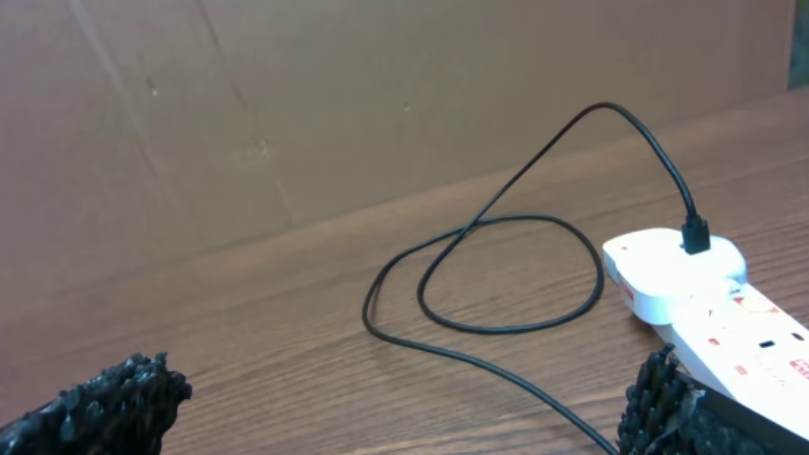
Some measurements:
**Question:** Tell the distance of the fingers tips to the connector.
**Answer:** The gap is 27.1 cm.

**Question:** How far ahead along the tool axis is the white adapter from the TCP?
**Answer:** That'd be 13.0 cm.

**Question:** I need to line up with the white adapter. How far sideways?
**Answer:** Roughly 18.6 cm to the right for the white adapter.

